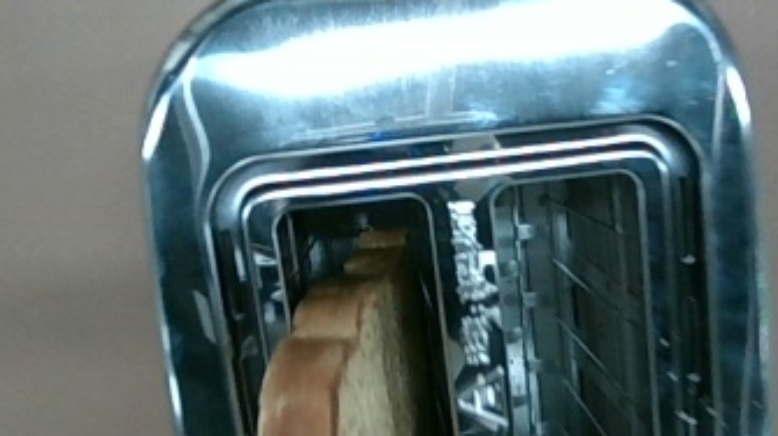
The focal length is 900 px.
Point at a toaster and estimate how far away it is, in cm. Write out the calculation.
Pixel: (526, 107)
Edge pixels: (166, 355), (767, 340)
Apparent size = √((767 - 166)² + (355 - 340)²) = 601 px
Actual size ≈ 15.1 cm
Distance from the camera = focal length × actual size / apparent size = 900 × 15.1 / 601 = 22.6 cm
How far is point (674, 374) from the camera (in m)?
0.232
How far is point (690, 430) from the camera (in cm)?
23.5
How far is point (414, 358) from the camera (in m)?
0.254
